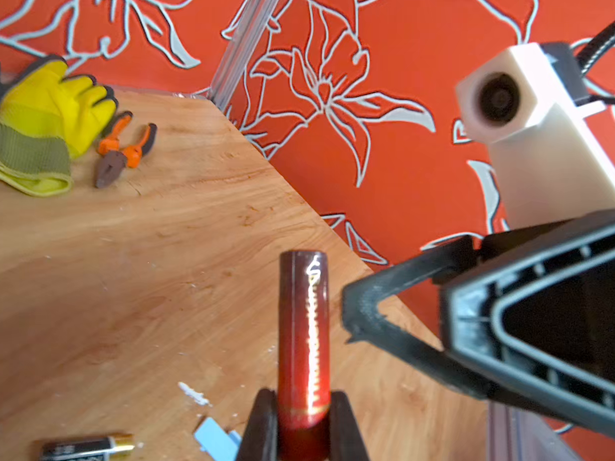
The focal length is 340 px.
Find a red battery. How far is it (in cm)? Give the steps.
Pixel: (302, 337)
Edges: (278, 358), (330, 358)
Size in pixels = 330 - 278 = 52 px
Actual size ≈ 1.3 cm
Depth = focal length * actual size / size in pixels = 340 * 1.3 / 52 = 8.5 cm
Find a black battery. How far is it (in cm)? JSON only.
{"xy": [83, 452], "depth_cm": 20.3}
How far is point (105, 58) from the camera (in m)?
0.523
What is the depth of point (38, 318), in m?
0.250
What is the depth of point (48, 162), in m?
0.328
